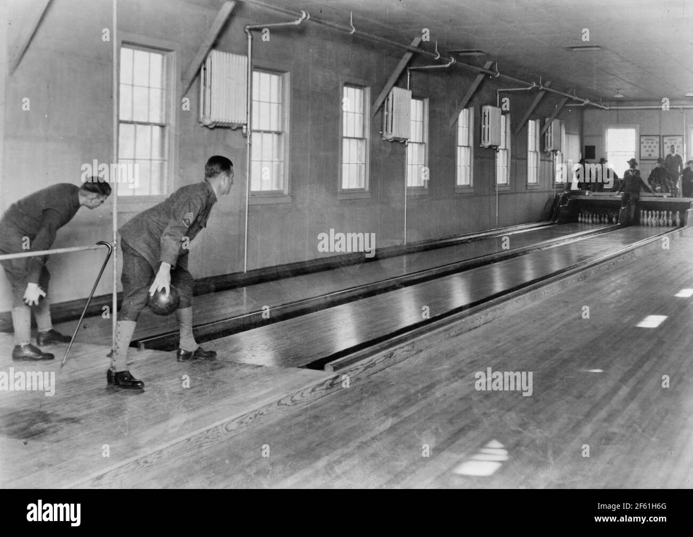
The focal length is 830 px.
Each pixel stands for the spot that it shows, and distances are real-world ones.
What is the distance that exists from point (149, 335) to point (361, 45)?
684 centimetres

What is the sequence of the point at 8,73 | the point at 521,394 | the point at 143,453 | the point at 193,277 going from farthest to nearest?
the point at 193,277 → the point at 8,73 → the point at 521,394 → the point at 143,453

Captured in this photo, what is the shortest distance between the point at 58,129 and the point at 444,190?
8907 mm

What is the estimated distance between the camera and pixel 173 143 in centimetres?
848

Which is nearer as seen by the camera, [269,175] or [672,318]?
[672,318]

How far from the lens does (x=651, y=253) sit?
13.5m

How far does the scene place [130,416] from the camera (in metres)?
4.14

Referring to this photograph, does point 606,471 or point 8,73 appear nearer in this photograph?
point 606,471

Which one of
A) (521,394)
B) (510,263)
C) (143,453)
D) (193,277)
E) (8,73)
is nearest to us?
(143,453)

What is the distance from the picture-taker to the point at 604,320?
7.50 m

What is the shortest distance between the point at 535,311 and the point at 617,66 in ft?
30.7

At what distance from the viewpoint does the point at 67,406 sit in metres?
4.26

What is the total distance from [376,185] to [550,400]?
7924 millimetres

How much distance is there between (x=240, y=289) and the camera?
863 cm

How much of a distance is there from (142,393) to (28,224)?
1.44 meters

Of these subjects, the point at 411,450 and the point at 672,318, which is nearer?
the point at 411,450

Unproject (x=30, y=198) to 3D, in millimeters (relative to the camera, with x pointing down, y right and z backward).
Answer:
(-433, -1963, -5180)

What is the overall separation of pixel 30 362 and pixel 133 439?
153 centimetres

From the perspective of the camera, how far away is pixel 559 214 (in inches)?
798

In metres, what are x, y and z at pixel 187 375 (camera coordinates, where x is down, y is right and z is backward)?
(0.63, -0.94, -4.94)

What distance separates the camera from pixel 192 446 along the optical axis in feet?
12.8

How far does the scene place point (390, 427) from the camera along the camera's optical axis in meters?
4.36

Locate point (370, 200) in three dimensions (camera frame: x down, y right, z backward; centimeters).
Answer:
(-100, 36, -1237)
